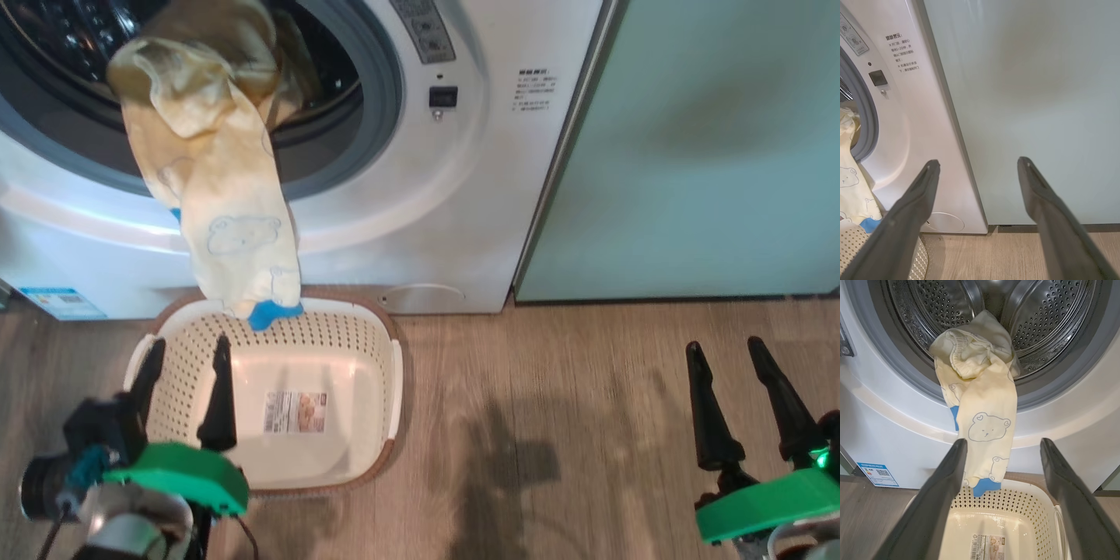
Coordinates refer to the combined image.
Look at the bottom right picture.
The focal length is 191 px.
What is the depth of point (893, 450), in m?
0.39
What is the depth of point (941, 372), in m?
0.34
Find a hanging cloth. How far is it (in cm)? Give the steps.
Position in the image: (986, 412)
Opposite edges: (951, 411), (1016, 394)
Span in the image = sqrt((1016 - 951)**2 + (411 - 394)**2) = 67 px
True span ~ 10.9 cm
Depth = focal length * true span / span in the image = 191 * 10.9 / 67 = 31.1 cm
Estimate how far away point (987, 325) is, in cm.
39.6
